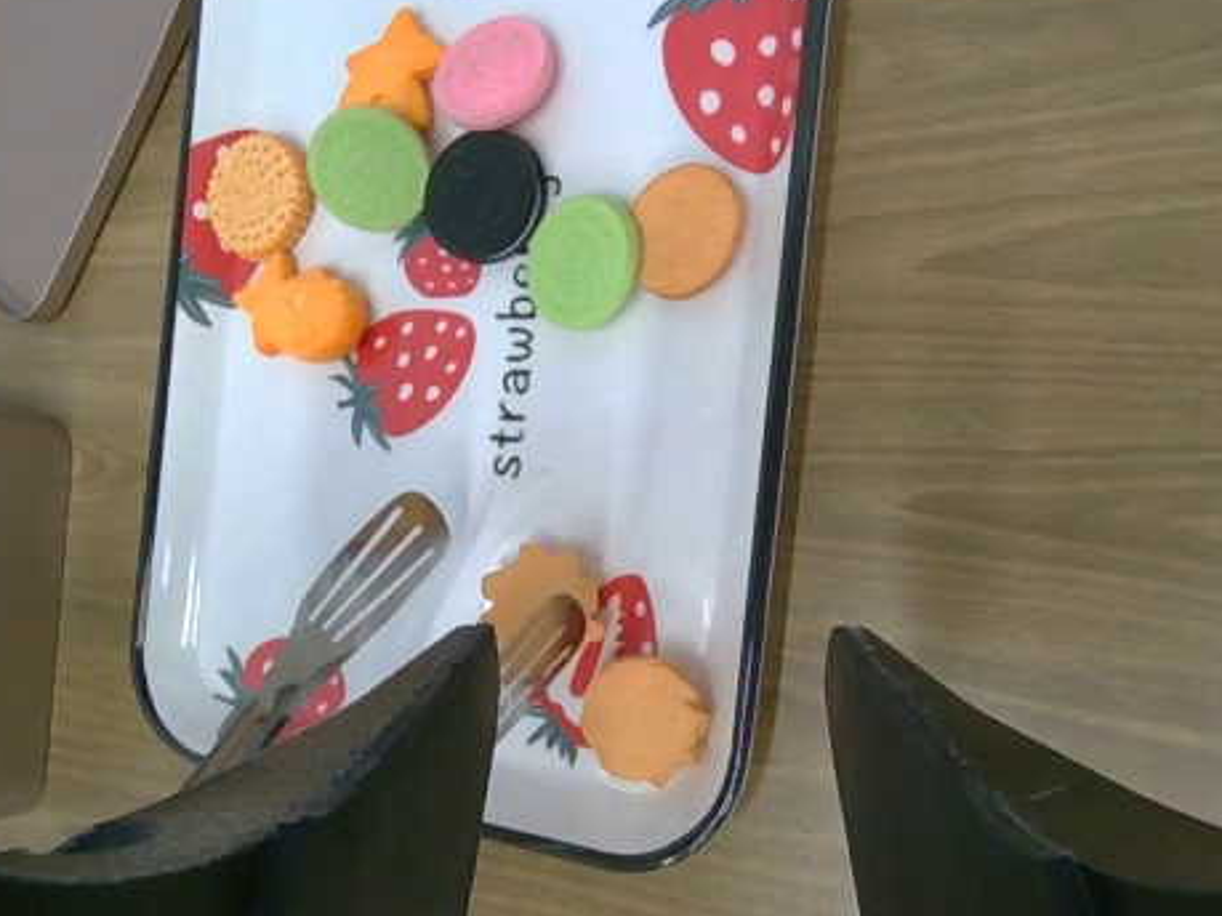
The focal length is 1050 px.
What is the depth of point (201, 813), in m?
0.09
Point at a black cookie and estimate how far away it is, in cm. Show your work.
Pixel: (483, 209)
Edges: (485, 131), (485, 262)
Apparent size = 262 − 131 = 131 px
Actual size ≈ 4.5 cm
Distance from the camera = focal length × actual size ÷ apparent size = 1050 × 4.5 ÷ 131 = 36.1 cm
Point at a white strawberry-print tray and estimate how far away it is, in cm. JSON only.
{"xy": [621, 443], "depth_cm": 34.5}
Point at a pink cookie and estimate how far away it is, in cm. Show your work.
Pixel: (496, 75)
Edges: (437, 104), (551, 47)
Apparent size = √((551 − 437)² + (104 − 47)²) = 127 px
Actual size ≈ 4.6 cm
Distance from the camera = focal length × actual size ÷ apparent size = 1050 × 4.6 ÷ 127 = 38.0 cm
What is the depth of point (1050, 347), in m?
0.30
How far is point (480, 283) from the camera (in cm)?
37.0
